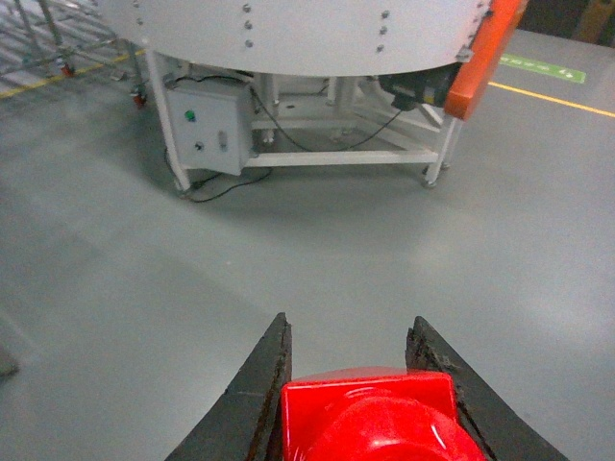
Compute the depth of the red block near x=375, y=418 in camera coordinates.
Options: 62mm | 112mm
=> 62mm
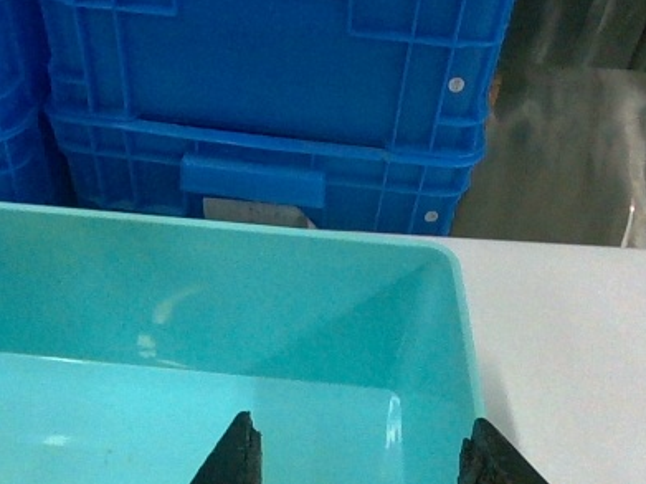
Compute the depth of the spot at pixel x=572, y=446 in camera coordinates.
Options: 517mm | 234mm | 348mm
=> 348mm
